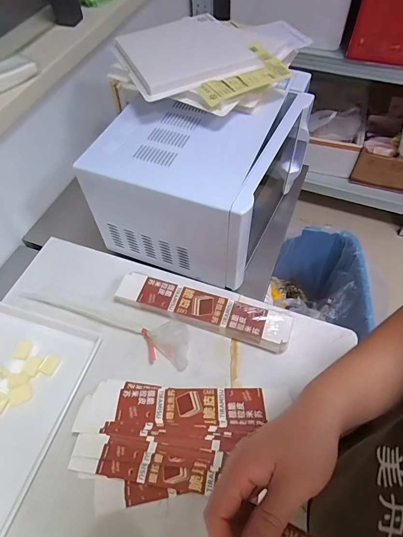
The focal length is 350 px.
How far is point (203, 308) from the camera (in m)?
0.679
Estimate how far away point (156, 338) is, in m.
0.680
